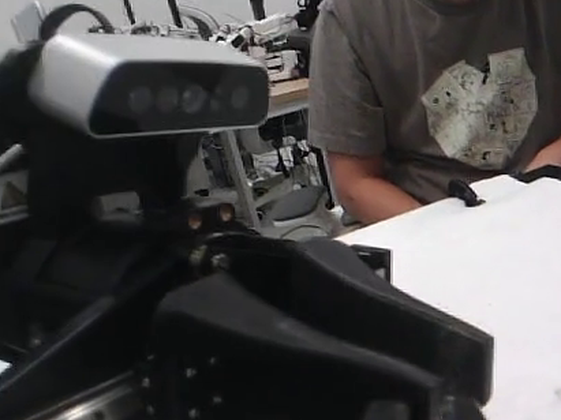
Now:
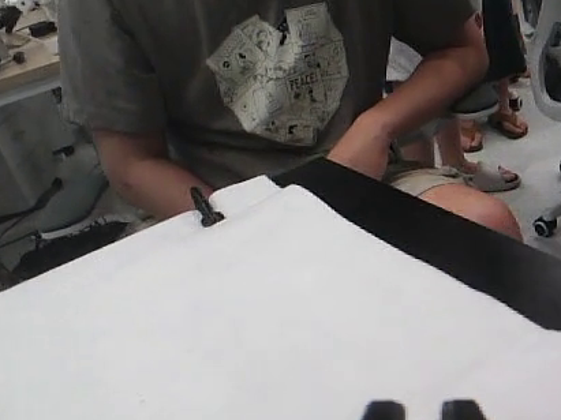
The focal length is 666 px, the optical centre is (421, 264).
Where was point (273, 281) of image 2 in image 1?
[557, 239]
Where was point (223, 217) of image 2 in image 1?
[484, 201]
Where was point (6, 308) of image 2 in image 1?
hidden
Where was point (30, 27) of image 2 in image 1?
hidden
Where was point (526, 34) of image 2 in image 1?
out of view
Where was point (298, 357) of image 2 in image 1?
out of view
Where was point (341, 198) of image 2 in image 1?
out of view
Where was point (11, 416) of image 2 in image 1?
hidden
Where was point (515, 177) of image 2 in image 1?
out of view
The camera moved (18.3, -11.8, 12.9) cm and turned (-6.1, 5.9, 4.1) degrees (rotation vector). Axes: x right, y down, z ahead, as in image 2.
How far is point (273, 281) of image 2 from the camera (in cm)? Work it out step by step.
Match in image 1: (557, 239)
Lens distortion: small
Corrected for the turn = (557, 239) rotated by (6.1, -5.9, -4.1) degrees = (483, 161)
Disparity in x = 483 − 273 = 210 px
Pixels from centre = 483 − 421 = 62 px
Depth = (focal length × move right − pixels from centre × move ahead) / disparity = (666 × 18.3 − 62 × 12.9) / 210 = (12187.8 − 799.8) / 210 = 11388 / 210 = 54.2 cm
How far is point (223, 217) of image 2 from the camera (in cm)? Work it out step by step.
Match in image 1: (484, 201)
Lens distortion: small
Corrected for the turn = (484, 201) rotated by (6.1, -5.9, -4.1) degrees = (408, 127)
Disparity in x = 408 − 223 = 185 px
Pixels from centre = 408 − 421 = -13 px
Depth = (focal length × move right − pixels from centre × move ahead) / disparity = (666 × 18.3 − (-13) × 12.9) / 185 = (12187.8 − (-167.7)) / 185 = 12355.5 / 185 = 66.8 cm
